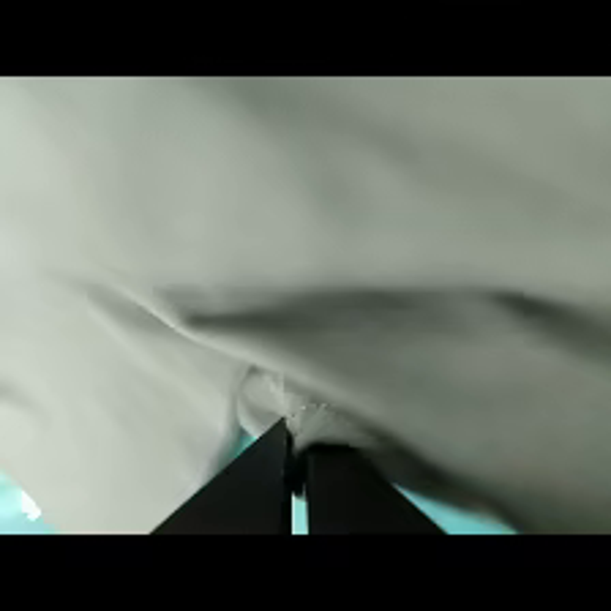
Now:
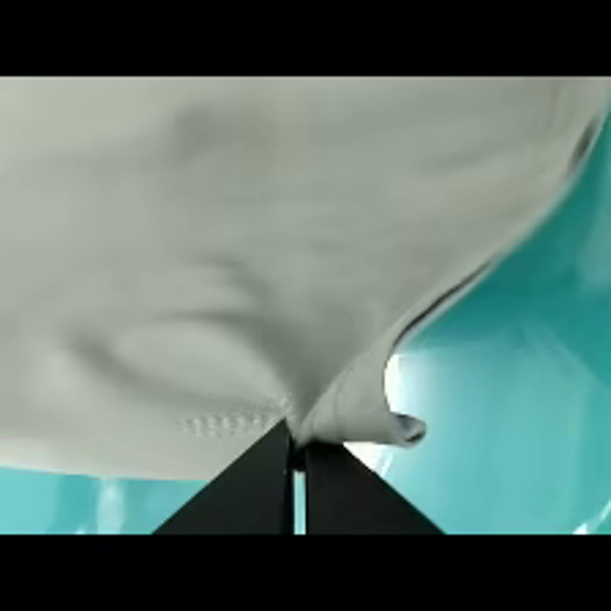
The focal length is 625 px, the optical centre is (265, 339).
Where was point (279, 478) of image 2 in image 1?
on the gripper
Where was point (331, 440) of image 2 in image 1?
on the gripper
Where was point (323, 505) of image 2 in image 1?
on the gripper
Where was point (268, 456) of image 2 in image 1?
on the gripper
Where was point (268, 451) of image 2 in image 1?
on the gripper
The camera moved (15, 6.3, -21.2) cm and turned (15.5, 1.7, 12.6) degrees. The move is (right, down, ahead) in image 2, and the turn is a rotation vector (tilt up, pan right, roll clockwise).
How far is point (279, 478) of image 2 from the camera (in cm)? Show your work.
In image 1: it moves with the camera, so can't triangulate
Depth by eye ≈ 12.7 cm
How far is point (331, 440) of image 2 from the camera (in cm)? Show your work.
In image 1: it moves with the camera, so can't triangulate
Depth by eye ≈ 15.0 cm
